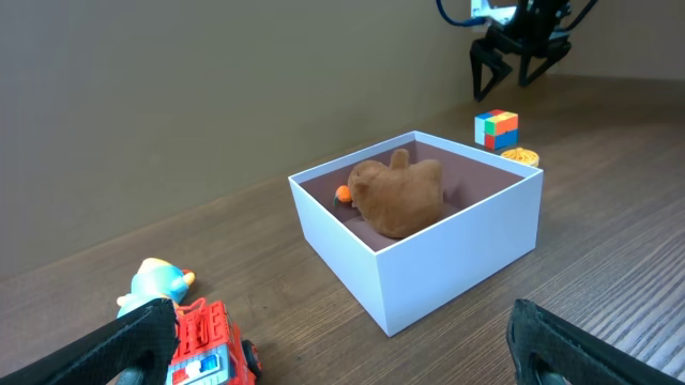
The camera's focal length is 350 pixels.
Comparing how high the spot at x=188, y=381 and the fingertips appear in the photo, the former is lower.
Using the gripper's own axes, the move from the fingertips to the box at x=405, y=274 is 4.9 cm right, 10.5 cm down and 14.7 cm forward.
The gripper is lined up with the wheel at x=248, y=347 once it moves 7.5 cm left and 16.0 cm down.
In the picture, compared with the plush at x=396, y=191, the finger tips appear lower.
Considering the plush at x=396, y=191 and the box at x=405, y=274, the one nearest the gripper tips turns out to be the box.
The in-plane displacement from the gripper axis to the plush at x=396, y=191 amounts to 6.0 cm right and 9.8 cm down.
